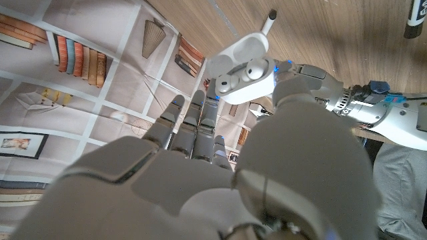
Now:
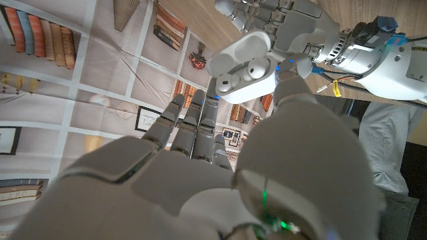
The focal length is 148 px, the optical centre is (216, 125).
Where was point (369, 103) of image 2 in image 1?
[382, 143]
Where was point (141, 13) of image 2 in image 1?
[166, 44]
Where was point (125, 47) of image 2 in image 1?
[148, 71]
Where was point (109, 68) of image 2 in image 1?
[131, 88]
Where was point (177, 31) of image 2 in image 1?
[196, 60]
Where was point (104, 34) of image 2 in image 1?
[132, 60]
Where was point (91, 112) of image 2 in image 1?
[110, 126]
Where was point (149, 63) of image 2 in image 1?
[167, 86]
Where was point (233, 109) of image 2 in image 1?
[241, 133]
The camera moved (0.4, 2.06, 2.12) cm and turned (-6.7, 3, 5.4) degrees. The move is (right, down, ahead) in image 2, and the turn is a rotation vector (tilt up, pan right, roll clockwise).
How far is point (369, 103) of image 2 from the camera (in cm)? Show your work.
In image 1: (382, 143)
Lens distortion: small
Without the rotation = (382, 143) rotated by (6.7, -3, -5.4) degrees = (365, 111)
Shift in y = 111 - 103 = 8 px, too small to triangulate
Depth by eye: about 110.4 cm
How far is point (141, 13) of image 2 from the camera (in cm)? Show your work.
In image 1: (166, 44)
Lens distortion: small, but non-square pixels can throw off triangulation
Depth by eye: about 52.0 cm
